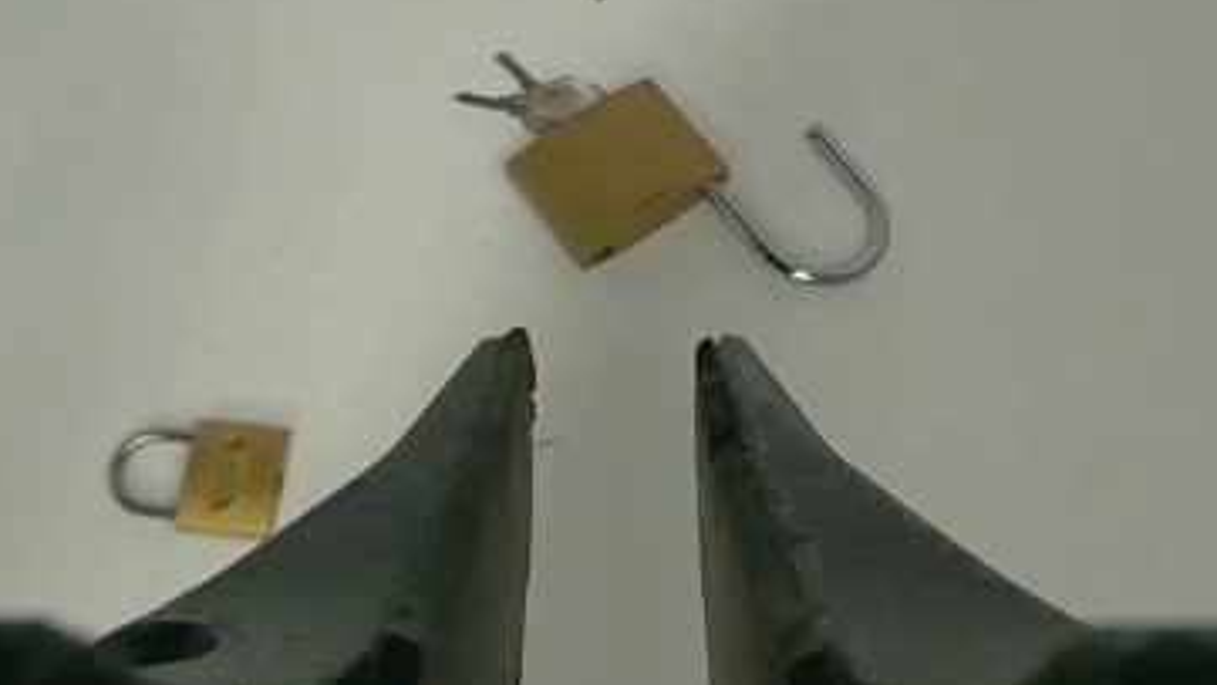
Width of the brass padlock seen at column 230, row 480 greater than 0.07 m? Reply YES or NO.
NO

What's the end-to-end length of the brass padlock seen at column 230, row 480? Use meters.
0.058 m end to end.

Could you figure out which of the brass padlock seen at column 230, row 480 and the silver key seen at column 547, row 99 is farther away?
My answer is the silver key.

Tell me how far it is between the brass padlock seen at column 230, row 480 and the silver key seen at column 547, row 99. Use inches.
It's about 7.3 in.

